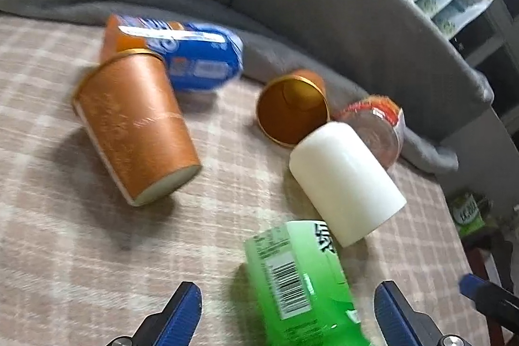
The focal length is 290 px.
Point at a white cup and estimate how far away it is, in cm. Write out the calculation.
Pixel: (354, 194)
Edge pixels: (310, 133), (376, 227)
Size in the image = sqrt((376 - 310)**2 + (227 - 133)**2) = 115 px
Real size ~ 9.6 cm
Depth = focal length * real size / size in the image = 290 * 9.6 / 115 = 24.2 cm
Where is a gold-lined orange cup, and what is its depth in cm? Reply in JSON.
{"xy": [125, 102], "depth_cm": 13.9}
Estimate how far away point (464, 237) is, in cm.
73.2
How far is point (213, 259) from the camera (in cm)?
19.4
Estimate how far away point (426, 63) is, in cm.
37.6
